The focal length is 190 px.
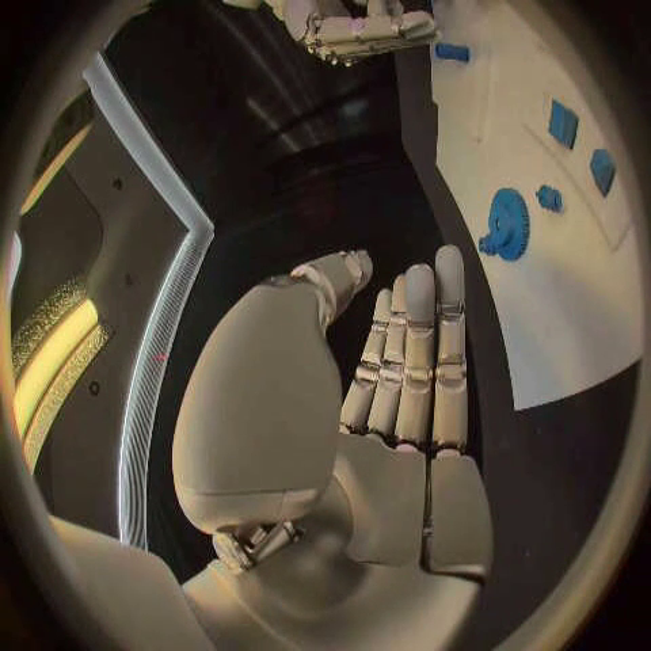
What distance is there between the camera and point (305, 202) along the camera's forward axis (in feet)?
3.682

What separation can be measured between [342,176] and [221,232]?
1.129 m

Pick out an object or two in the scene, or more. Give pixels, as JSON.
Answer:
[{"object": "gear", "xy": [506, 221]}]

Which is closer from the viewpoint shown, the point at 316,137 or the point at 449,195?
the point at 449,195

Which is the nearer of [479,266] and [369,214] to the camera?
[479,266]

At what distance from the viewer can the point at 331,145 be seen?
1.014 metres

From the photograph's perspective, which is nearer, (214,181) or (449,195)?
(449,195)

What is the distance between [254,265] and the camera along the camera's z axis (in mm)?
1107

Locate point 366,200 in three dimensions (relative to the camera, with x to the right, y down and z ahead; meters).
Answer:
(0.224, -0.580, 0.960)

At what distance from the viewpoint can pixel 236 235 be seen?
4.312ft

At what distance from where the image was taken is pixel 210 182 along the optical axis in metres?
1.241

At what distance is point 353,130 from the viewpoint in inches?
36.38

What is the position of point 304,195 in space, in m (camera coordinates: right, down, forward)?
(-0.163, -0.718, 1.153)

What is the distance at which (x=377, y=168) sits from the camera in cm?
101.2

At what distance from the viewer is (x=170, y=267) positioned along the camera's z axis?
4.103ft

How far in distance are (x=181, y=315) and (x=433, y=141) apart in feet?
5.935

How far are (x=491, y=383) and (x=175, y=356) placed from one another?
5.876 ft

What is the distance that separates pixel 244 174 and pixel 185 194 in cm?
72.2
